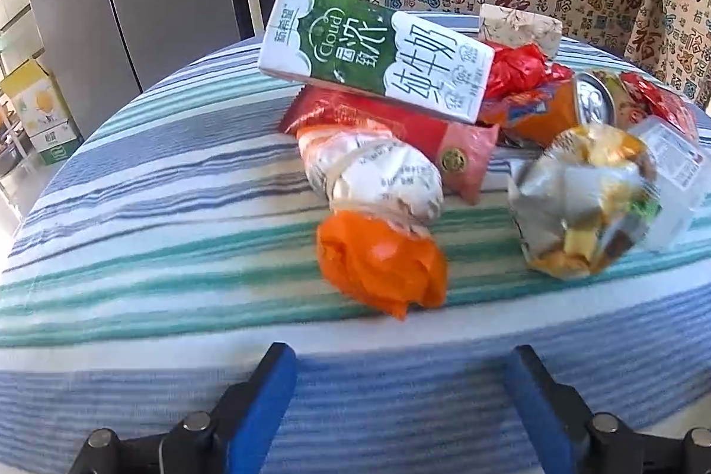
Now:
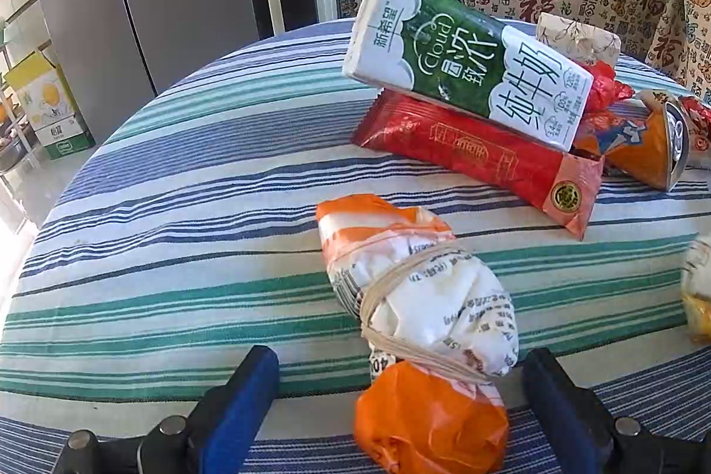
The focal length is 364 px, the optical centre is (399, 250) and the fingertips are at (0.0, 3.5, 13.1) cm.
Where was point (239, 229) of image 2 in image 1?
[176, 206]
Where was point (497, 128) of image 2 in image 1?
[388, 104]
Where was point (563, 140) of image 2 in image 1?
[467, 111]
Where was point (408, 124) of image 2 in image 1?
[318, 109]
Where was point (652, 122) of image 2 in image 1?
[559, 90]
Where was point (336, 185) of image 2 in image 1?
[255, 168]
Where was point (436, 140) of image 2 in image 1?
[339, 121]
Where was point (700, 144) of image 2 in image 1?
[634, 116]
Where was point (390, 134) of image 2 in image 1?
[304, 120]
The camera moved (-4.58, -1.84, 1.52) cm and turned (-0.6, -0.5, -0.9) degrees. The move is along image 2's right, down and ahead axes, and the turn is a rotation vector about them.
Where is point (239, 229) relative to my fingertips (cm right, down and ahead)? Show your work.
In image 1: (176, 206)
Lens distortion: too large to triangulate
Estimated depth ≈ 15.7 cm
Right of the camera ≈ -7.4 cm
Down from the camera ≈ -1.0 cm
Offset = (right, down, depth) - fingertips = (-7.4, -1.0, 15.7) - (0.0, 3.5, 13.1) = (-7.4, -4.5, 2.6) cm
Between the fingers? no
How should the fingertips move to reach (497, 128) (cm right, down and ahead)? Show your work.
In image 1: (388, 104)
Lens distortion: small
Corrected for the turn = (388, 104) rotated by (0.6, 0.5, 0.9) degrees = (393, 99)
Shift in x = 393 - 497 = -104 px
Pixels from centre = 393 - 399 = -6 px
Depth = (focal length · move right - pixels from centre · move ahead) / shift = (364 · (-4.58) - (-6) · 1.52) / (-104) = (-1667.12 - (-9.12)) / (-104) = -1658 / (-104) = 15.9 cm
Right of the camera ≈ 4.6 cm
Down from the camera ≈ -5.7 cm
Offset = (right, down, depth) - fingertips = (4.6, -5.7, 15.9) - (0.0, 3.5, 13.1) = (4.6, -9.2, 2.8) cm
Between the fingers? no
